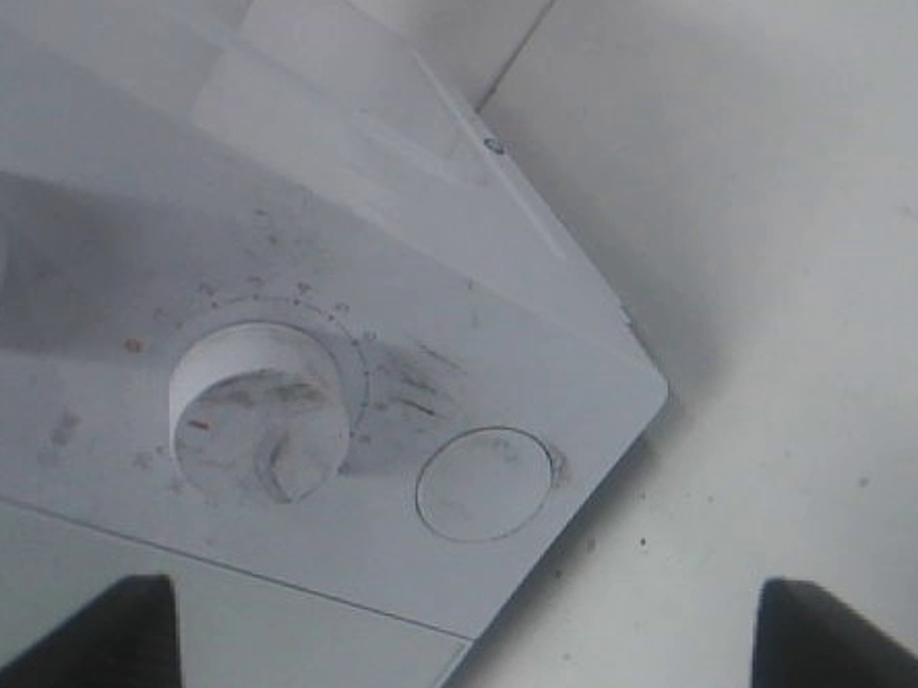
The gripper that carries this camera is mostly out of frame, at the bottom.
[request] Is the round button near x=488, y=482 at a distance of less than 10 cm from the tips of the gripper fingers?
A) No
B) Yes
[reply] A)
